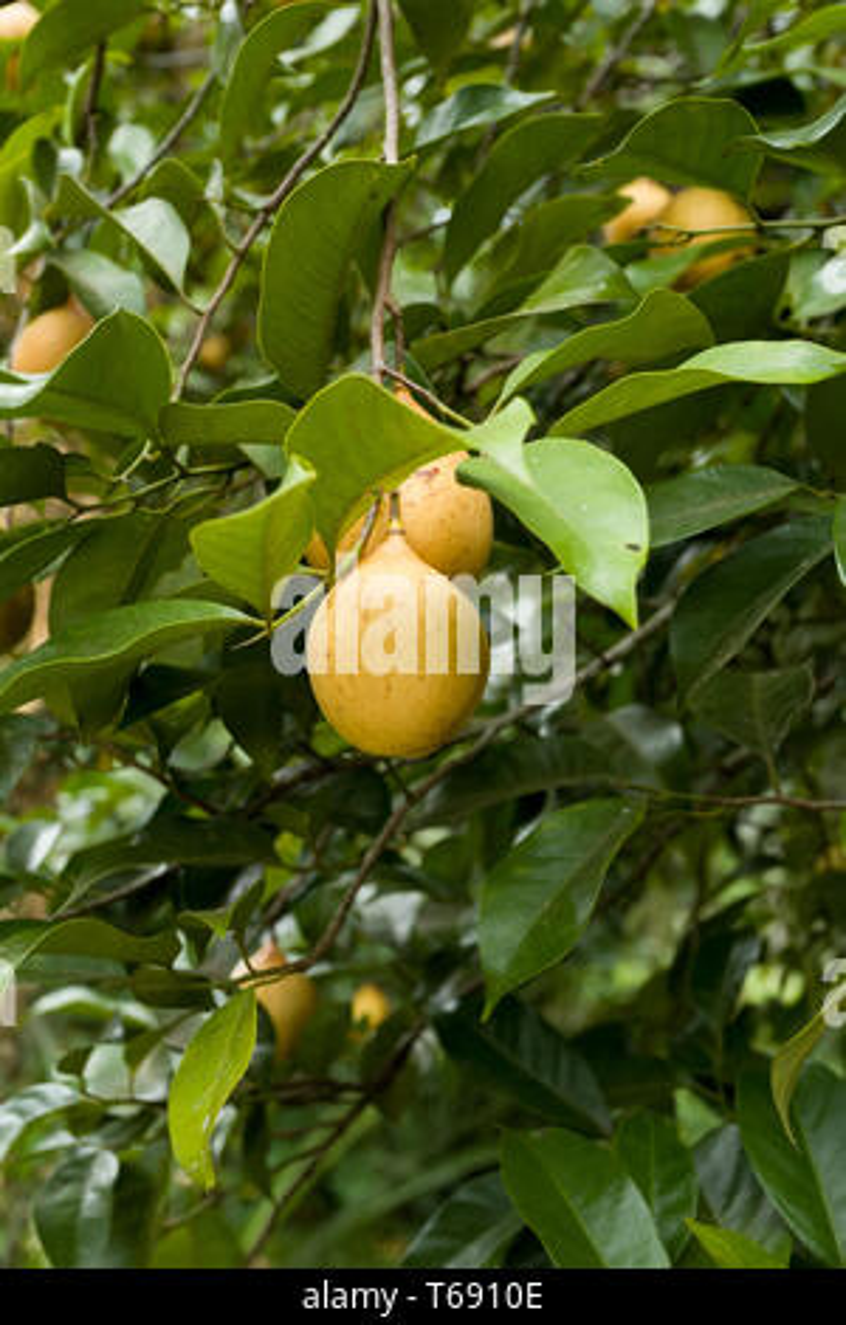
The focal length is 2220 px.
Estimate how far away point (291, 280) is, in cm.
73.5
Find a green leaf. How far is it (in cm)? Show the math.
Position in the image: (317, 266)
Endpoints: (280, 376), (353, 162)
Apparent size = √((353 - 280)² + (376 - 162)²) = 226 px
True size ≈ 7.5 cm
Distance from the camera = focal length · true size / apparent size = 2220 · 7.5 / 226 = 73.7 cm
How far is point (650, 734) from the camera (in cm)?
100.1
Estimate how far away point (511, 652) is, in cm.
104.8
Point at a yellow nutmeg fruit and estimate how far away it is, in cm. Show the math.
Position in the image: (396, 655)
Endpoints: (390, 531), (404, 756)
Apparent size = √((404 - 390)² + (756 - 531)²) = 225 px
True size ≈ 6.7 cm
Distance from the camera = focal length · true size / apparent size = 2220 · 6.7 / 225 = 66.1 cm
